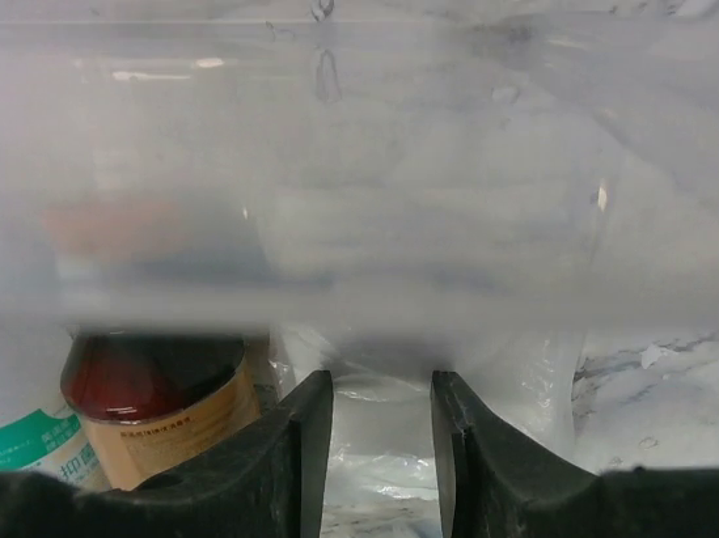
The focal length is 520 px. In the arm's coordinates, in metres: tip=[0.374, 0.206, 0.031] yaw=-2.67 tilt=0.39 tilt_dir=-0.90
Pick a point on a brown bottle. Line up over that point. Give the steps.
Brown bottle: at (155, 399)
Going straight down, the gripper lands at: (386, 354)
Gap right in the picture ≈ -0.050 m
Gap up in the picture ≈ 0.013 m (measured in the arm's xy plane; from this camera angle, the point appears below the landing spot)
Picture right, in the arm's axes = (cos(yaw), sin(yaw)) = (cos(-2.67), sin(-2.67)) = (-0.891, -0.454)
Picture up, in the arm's axes = (-sin(yaw), cos(yaw)) = (0.454, -0.891)
Move = gap right * picture right + gap up * picture up = -0.050 * (-0.891, -0.454) + 0.013 * (0.454, -0.891) = (0.050, 0.011) m
Goal = tip + move = (0.374, 0.206) + (0.050, 0.011) = (0.424, 0.217) m
Length of the move = sqrt(0.050^2 + 0.011^2) = 0.051 m
Lined up already (within 0.02 m)? 0.051 >= 0.02, so no
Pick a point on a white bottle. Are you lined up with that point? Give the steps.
White bottle: at (32, 431)
Going straight down, the gripper lands at: (386, 354)
Gap right in the picture ≈ -0.090 m
Gap up in the picture ≈ -0.003 m
Picture right, in the arm's axes = (cos(yaw), sin(yaw)) = (cos(-2.67), sin(-2.67)) = (-0.891, -0.454)
Picture up, in the arm's axes = (-sin(yaw), cos(yaw)) = (0.454, -0.891)
Move = gap right * picture right + gap up * picture up = -0.090 * (-0.891, -0.454) + (-0.003) * (0.454, -0.891) = (0.079, 0.044) m
Goal = tip + move = (0.374, 0.206) + (0.079, 0.044) = (0.453, 0.250) m
Length of the move = sqrt(0.079^2 + 0.044^2) = 0.090 m
Lined up (within 0.02 m)? 0.090 >= 0.02, so no
